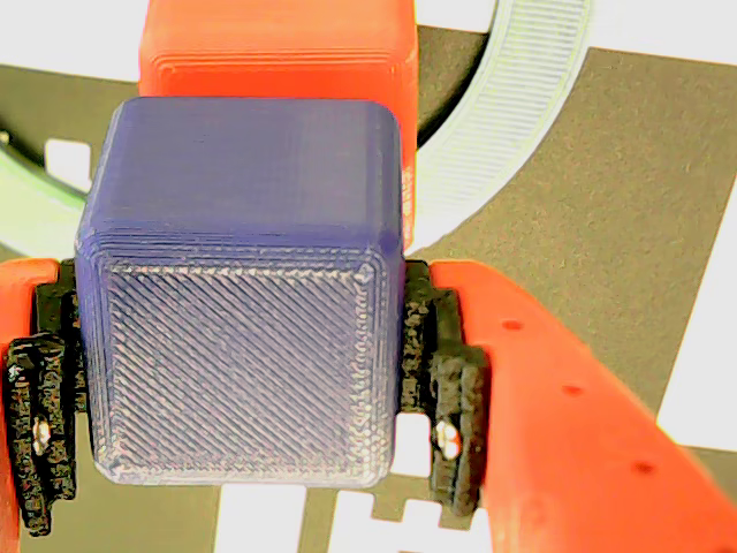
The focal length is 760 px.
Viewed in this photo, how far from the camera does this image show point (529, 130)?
9.1 centimetres

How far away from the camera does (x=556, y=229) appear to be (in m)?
0.097

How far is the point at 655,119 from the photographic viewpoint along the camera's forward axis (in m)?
0.091

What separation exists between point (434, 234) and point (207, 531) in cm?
6.0

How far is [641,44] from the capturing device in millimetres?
86

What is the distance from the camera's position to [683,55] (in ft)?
0.286

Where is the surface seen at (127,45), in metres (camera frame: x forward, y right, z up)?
(0.086, -0.031, 0.027)

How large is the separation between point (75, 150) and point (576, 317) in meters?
0.069

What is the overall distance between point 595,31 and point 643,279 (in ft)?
0.111

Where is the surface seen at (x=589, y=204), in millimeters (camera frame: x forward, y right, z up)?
(96, 25, 9)

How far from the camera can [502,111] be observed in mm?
90

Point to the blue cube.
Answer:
[242, 311]

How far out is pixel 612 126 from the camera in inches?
3.60

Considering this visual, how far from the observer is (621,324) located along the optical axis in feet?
0.338

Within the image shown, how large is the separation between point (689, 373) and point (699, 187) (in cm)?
2.8
